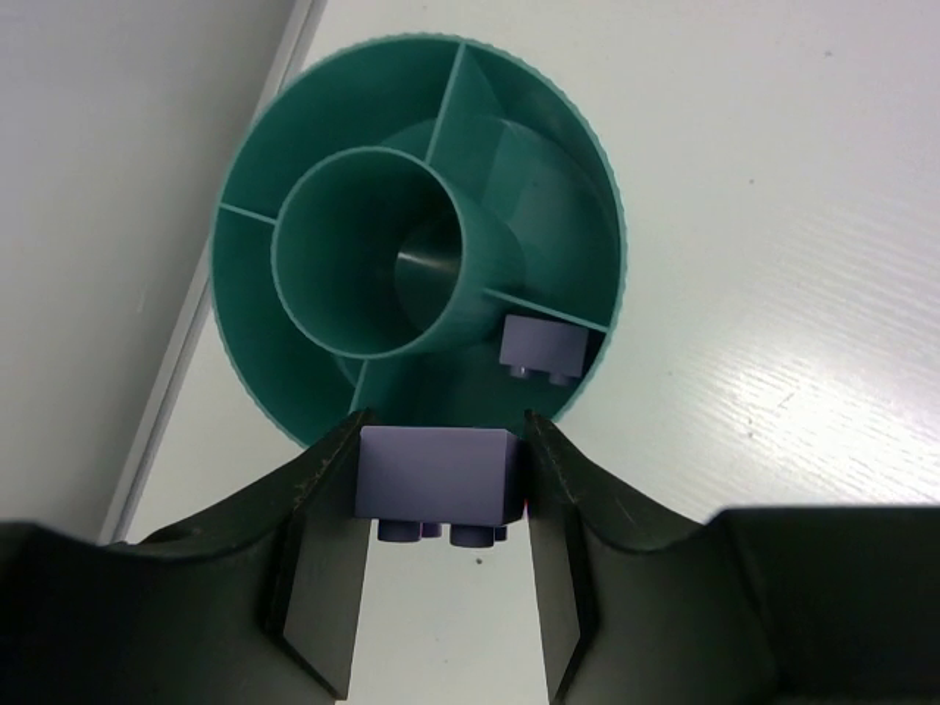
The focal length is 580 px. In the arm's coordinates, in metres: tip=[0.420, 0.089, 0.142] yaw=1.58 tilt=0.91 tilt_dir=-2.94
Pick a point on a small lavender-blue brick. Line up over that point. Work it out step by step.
Small lavender-blue brick: at (432, 476)
Spot straight below the gripper: (449, 424)
Offset right in the picture ≈ 0.006 m, after correcting for the viewing angle (in raw pixels, the point is left of the landing spot)
Offset up in the picture ≈ -0.007 m
Picture right, in the arm's axes = (cos(yaw), sin(yaw)) = (cos(1.58), sin(1.58)) = (-0.009, 1.000)
Picture up, in the arm's axes = (-sin(yaw), cos(yaw)) = (-1.000, -0.009)
Move = offset right × picture right + offset up × picture up = 0.006 × (-0.009, 1.000) + (-0.007) × (-1.000, -0.009) = (0.007, 0.006) m
Target = tip + move = (0.420, 0.089) + (0.007, 0.006) = (0.427, 0.095) m
Distance to move = √(0.007² + 0.006²) = 0.009 m
Lined up already (within 0.02 m)? 0.009 < 0.02, so yes
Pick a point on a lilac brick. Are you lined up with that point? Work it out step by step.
Lilac brick: at (536, 344)
Spot straight below the gripper: (449, 424)
Offset right in the picture ≈ 0.013 m
Offset up in the picture ≈ 0.022 m
Picture right, in the arm's axes = (cos(yaw), sin(yaw)) = (cos(1.58), sin(1.58)) = (-0.009, 1.000)
Picture up, in the arm's axes = (-sin(yaw), cos(yaw)) = (-1.000, -0.009)
Move = offset right × picture right + offset up × picture up = 0.013 × (-0.009, 1.000) + 0.022 × (-1.000, -0.009) = (-0.022, 0.013) m
Target = tip + move = (0.420, 0.089) + (-0.022, 0.013) = (0.398, 0.102) m
Distance to move = √((-0.022)² + 0.013²) = 0.026 m
Lined up (within 0.02 m)? 0.026 ≥ 0.02, so no
